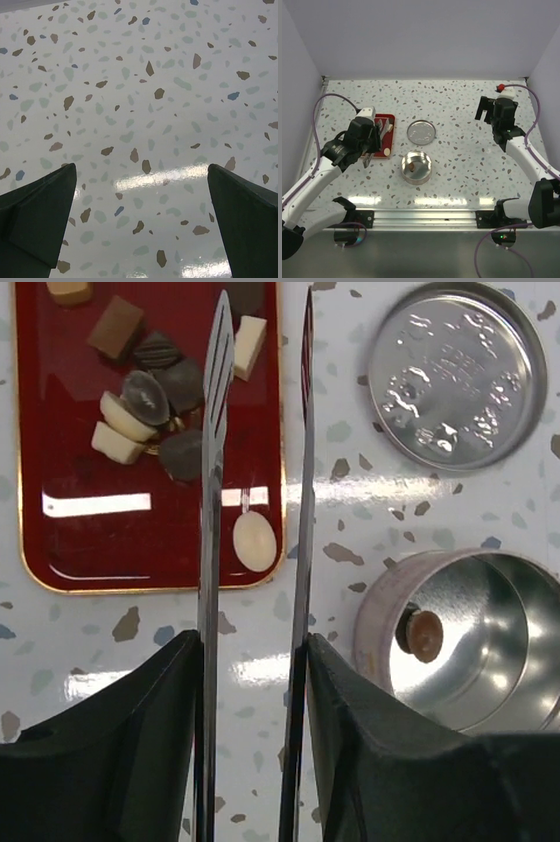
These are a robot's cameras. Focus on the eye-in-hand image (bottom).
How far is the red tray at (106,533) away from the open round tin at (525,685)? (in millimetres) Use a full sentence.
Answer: The distance from the red tray at (106,533) to the open round tin at (525,685) is 316 mm.
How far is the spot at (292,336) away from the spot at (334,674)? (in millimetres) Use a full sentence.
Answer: The distance from the spot at (292,336) to the spot at (334,674) is 287 mm.
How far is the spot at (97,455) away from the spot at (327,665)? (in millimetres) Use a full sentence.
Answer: The distance from the spot at (97,455) to the spot at (327,665) is 253 mm.
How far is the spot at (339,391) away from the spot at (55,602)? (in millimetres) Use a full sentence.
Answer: The distance from the spot at (339,391) to the spot at (55,602) is 245 mm.
